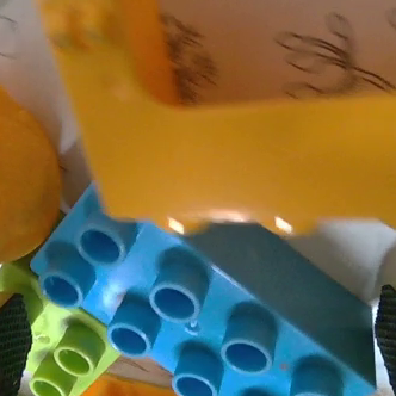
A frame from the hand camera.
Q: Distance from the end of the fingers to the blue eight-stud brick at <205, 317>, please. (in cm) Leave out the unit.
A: 0.5
